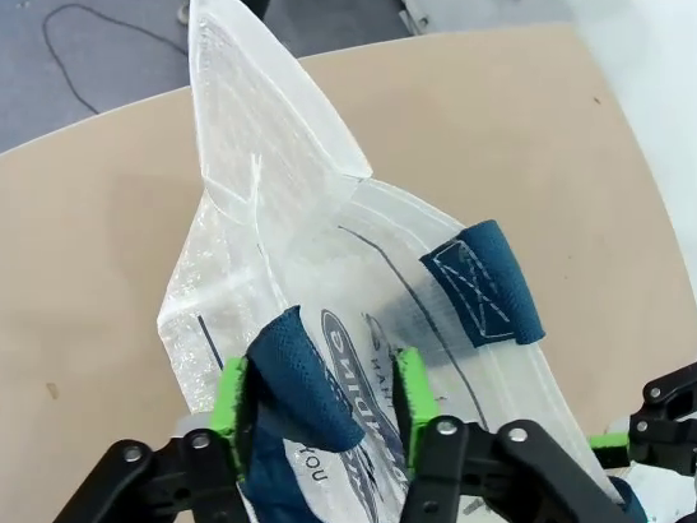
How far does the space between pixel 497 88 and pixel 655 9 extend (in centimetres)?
86.5

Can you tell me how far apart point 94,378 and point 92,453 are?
0.185 ft

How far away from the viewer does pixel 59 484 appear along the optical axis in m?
0.265

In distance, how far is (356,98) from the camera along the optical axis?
1.386 feet

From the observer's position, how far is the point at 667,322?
0.555 m

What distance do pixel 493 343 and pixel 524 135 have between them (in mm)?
420

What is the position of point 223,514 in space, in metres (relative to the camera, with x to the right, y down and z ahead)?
(-0.025, 0.050, 0.079)

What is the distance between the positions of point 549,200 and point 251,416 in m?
0.461

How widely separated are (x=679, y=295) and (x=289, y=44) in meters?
1.353

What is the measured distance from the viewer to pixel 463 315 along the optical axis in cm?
15.4

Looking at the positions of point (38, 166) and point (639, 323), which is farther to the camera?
point (639, 323)

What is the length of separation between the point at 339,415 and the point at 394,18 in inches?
71.30

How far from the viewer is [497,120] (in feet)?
1.602

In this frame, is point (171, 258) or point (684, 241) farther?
point (684, 241)

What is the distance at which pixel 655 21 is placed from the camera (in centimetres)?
90.3

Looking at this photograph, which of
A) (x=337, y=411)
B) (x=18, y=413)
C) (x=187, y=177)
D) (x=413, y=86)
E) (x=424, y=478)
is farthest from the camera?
(x=413, y=86)

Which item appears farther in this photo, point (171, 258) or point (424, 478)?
point (171, 258)

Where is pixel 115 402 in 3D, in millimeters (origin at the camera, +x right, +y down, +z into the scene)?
(-171, 102, 296)

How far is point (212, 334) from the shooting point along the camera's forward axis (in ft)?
1.074

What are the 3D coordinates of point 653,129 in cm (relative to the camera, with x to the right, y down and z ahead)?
(83.7, -36.9, 104.3)

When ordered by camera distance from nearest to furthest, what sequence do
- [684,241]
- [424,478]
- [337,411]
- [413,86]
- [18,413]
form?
[424,478] → [337,411] → [18,413] → [413,86] → [684,241]

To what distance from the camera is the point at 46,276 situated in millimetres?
294

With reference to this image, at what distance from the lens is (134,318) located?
31.5cm
